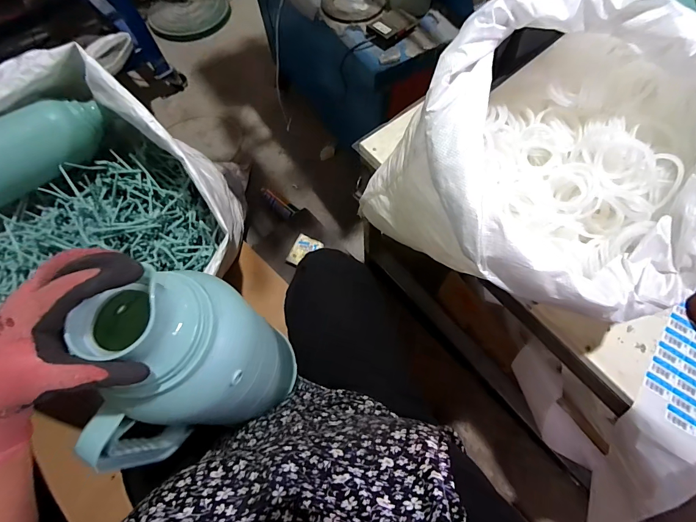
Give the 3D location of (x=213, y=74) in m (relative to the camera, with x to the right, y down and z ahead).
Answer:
(-0.632, -0.885, 1.688)

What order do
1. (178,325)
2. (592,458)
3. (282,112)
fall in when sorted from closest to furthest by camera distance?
(178,325) → (592,458) → (282,112)

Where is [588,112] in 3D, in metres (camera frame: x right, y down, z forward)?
(0.316, -0.196, 0.449)

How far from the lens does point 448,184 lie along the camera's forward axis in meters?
0.390

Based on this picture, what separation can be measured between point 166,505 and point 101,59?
1.326 m

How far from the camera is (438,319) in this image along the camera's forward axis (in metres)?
1.020

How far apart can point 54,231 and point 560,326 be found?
3.245ft

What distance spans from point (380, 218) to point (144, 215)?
60.4cm

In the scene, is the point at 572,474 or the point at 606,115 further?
the point at 572,474

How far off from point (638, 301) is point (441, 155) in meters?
0.265

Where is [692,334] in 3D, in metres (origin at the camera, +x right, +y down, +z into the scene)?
(0.512, 0.109, 0.509)

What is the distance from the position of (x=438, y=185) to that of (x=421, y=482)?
0.293m

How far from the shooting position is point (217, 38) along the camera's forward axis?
1666 mm

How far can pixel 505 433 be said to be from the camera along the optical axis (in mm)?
888

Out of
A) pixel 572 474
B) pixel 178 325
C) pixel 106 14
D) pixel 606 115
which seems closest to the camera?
pixel 178 325

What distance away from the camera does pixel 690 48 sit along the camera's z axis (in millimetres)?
364

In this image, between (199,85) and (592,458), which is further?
(199,85)

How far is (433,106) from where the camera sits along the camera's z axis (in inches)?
15.60

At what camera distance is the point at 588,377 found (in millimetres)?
519

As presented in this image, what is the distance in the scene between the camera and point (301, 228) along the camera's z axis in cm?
110.4

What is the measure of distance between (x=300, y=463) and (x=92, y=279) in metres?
0.209

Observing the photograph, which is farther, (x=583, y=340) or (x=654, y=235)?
(x=583, y=340)

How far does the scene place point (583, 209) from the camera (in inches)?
17.56
